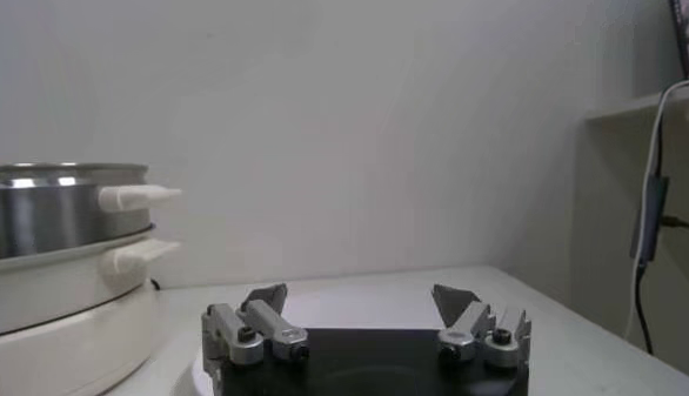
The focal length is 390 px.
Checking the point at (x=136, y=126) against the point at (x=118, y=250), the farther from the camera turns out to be the point at (x=136, y=126).
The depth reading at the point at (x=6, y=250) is 29.3 centimetres.
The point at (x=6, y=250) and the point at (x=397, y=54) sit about 63.1 centimetres from each other.
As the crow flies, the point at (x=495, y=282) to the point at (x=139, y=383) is 53.1 centimetres.
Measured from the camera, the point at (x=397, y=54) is 71.2 centimetres away.
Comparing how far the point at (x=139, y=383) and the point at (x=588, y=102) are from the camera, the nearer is the point at (x=139, y=383).
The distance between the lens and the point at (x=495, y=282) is 64.4 centimetres.
